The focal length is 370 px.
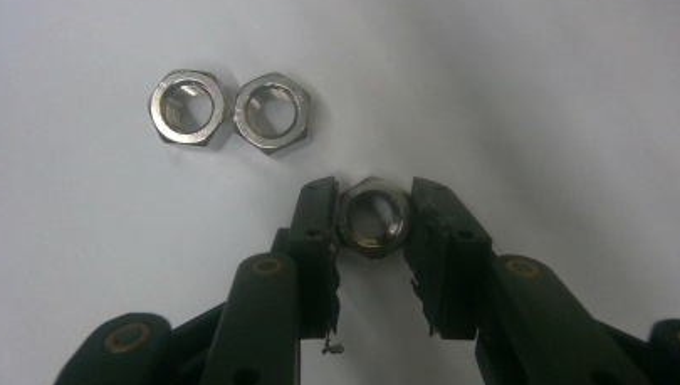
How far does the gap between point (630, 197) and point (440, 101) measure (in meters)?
0.07

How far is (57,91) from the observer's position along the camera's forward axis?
4.40 inches

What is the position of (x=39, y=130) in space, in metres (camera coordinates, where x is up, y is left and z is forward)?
(0.019, 0.093, 0.111)

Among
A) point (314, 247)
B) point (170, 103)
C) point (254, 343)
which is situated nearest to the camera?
point (254, 343)

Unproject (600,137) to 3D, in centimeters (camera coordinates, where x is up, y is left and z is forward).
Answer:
(1.7, -8.2, 11.5)

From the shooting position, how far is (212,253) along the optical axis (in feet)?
0.37

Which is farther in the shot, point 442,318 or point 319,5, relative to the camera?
point 319,5

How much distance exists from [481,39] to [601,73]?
40mm

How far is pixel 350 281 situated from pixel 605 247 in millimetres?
81

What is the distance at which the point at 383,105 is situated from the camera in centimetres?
11.4

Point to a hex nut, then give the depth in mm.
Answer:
(373, 216), 95 mm

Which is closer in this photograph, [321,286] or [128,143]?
[321,286]

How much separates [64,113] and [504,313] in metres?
0.13

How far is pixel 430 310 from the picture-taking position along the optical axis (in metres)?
0.08

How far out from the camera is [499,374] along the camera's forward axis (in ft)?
0.21

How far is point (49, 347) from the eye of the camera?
0.364 ft

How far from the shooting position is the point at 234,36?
0.371ft

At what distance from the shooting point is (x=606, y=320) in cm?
11.5
